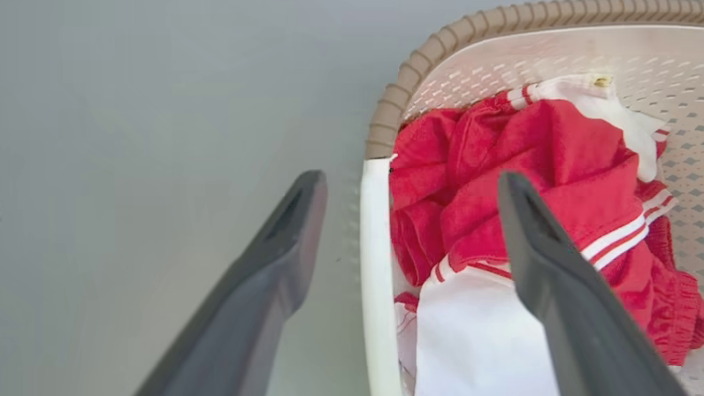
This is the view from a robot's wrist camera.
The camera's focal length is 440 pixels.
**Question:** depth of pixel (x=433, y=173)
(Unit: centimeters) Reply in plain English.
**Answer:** 23.0 cm from the camera.

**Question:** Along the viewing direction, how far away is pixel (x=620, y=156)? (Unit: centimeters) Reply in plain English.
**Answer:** Roughly 20.6 cm from the viewpoint.

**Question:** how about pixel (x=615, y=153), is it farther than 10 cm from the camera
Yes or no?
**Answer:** yes

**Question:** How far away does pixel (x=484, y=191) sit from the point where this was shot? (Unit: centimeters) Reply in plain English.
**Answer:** The depth is 21.4 cm.

